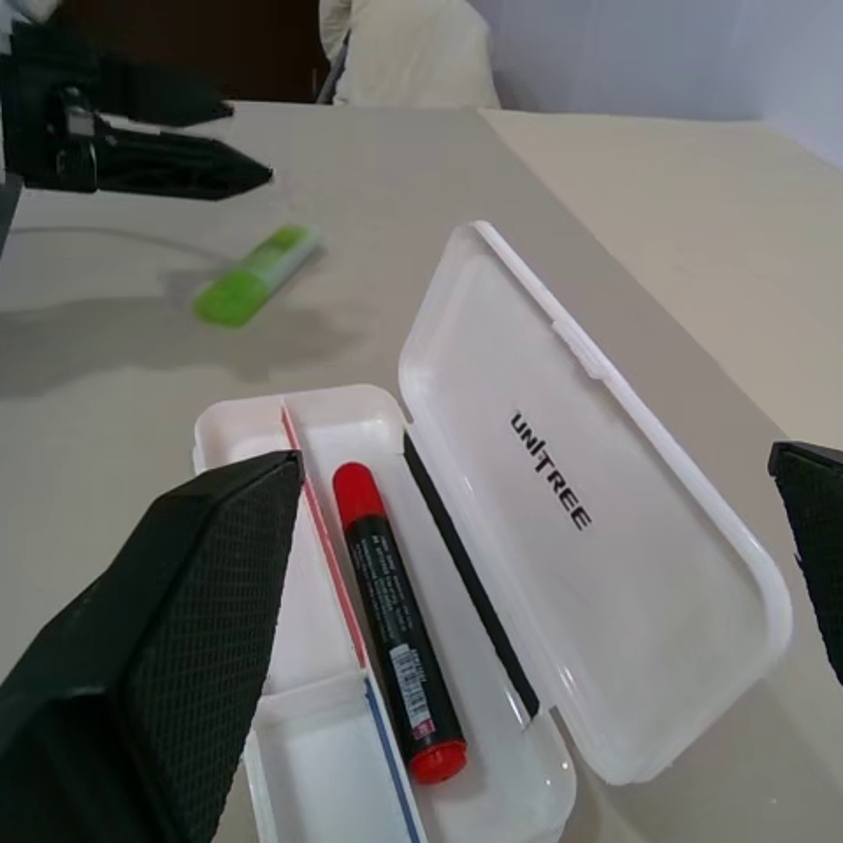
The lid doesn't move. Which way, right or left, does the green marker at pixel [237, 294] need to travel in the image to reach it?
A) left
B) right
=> B) right
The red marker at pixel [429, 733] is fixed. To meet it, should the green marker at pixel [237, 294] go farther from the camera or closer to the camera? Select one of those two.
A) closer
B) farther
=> A) closer
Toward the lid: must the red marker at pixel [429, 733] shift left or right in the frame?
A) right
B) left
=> A) right
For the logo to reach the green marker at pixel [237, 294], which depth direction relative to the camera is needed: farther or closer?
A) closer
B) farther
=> B) farther
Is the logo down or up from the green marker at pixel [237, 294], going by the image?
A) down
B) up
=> A) down
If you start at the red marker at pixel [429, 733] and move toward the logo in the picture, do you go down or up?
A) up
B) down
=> A) up
